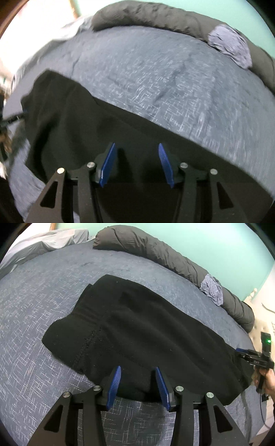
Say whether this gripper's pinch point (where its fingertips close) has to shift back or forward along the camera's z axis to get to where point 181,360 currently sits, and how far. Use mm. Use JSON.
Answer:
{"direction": "forward", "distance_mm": 23}

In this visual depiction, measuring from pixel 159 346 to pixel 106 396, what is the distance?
0.104 m

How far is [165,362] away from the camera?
0.467ft

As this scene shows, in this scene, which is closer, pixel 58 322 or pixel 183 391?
pixel 183 391

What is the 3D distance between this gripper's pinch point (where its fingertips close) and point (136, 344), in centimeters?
2.9

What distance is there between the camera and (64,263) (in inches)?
9.40

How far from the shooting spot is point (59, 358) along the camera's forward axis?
0.107m

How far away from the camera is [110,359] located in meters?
0.119

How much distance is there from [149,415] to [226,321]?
78.4 centimetres

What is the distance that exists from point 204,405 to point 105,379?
8.3cm

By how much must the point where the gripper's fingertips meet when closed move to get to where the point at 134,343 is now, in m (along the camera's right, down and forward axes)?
(-0.004, -0.031, 0.007)

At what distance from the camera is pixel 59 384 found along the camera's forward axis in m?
0.091

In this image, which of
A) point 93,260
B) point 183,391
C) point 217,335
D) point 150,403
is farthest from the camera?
point 93,260

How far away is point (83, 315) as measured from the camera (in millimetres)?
124

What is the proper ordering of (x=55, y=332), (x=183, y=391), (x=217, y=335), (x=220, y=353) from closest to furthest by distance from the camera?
(x=183, y=391)
(x=55, y=332)
(x=220, y=353)
(x=217, y=335)

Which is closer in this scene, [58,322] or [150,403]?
[58,322]

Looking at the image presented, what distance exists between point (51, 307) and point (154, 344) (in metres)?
0.186

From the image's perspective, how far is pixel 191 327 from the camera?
21.7 centimetres

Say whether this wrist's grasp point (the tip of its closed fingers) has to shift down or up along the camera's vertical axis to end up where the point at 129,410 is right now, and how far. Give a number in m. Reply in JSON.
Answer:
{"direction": "down", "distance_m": 0.053}

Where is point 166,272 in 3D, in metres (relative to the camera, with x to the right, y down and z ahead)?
(0.176, -0.405, 0.524)

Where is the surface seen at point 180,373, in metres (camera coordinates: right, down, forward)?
(0.065, 0.050, 0.144)

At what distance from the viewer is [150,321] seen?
6.72 inches

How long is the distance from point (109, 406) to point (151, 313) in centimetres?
15.8

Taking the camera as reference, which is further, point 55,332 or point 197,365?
point 197,365

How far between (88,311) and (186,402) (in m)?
0.147

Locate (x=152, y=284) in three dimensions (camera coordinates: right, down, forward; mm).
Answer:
(51, -190, 328)

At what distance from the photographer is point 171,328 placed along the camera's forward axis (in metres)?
0.179
